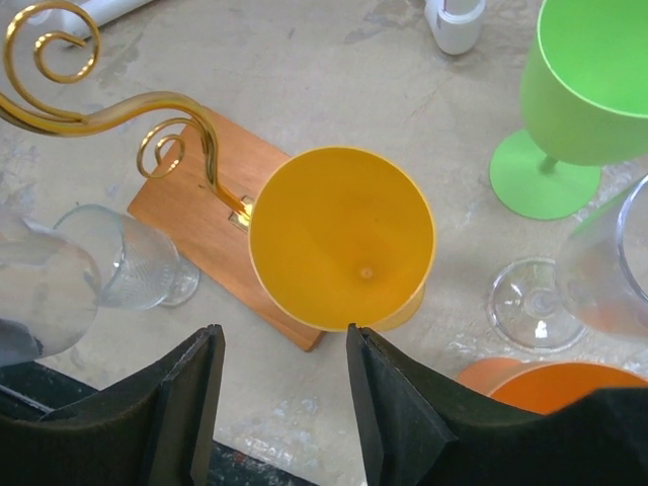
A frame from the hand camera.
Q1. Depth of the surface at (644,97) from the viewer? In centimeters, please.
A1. 24.7 cm

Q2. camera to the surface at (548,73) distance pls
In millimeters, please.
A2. 189 mm

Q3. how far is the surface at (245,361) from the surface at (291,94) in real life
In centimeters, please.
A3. 24.0 cm

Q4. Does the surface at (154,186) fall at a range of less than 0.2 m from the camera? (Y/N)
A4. N

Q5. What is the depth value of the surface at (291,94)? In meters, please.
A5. 0.402 m

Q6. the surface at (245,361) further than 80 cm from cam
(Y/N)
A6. N

